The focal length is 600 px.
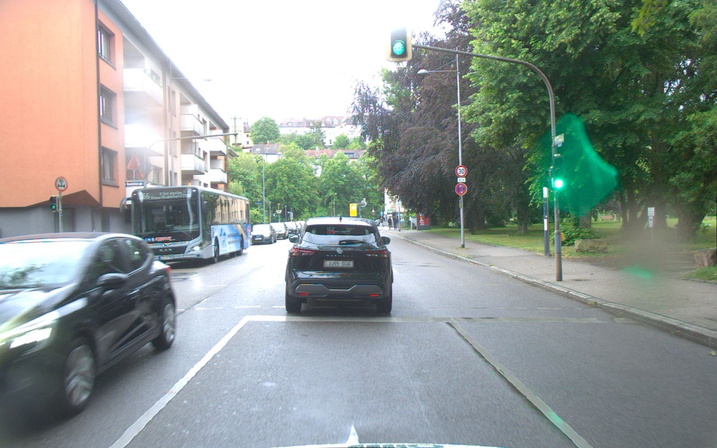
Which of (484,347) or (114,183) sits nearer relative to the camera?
(484,347)

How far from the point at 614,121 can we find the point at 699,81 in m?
3.28

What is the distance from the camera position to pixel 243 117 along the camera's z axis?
90.4 ft

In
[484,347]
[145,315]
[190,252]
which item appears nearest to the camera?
[145,315]

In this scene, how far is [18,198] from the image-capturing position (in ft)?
82.4

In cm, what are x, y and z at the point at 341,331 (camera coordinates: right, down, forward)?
(-32, 153, 871)

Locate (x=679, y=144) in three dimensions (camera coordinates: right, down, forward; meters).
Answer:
(12.31, -2.82, 23.57)

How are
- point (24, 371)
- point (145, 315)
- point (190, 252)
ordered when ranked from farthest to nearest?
point (190, 252)
point (145, 315)
point (24, 371)

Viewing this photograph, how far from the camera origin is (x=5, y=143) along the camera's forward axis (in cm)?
2508

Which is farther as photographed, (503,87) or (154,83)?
(154,83)

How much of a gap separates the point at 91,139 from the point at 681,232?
1003 inches

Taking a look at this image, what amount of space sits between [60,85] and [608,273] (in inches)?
882

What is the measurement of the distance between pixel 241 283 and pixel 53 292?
1026 cm

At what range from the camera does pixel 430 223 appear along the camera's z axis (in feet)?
219

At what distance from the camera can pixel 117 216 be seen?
30.5m

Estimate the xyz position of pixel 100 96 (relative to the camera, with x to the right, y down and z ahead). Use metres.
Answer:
(-11.88, -5.32, 27.16)

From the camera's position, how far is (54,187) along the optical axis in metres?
25.3

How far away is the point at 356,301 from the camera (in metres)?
9.62

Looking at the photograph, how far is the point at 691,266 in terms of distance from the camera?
55.4 ft

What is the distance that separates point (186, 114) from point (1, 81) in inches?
853

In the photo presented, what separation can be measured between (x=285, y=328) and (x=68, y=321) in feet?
13.3

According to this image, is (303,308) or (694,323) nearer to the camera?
(694,323)

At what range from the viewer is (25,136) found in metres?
25.1
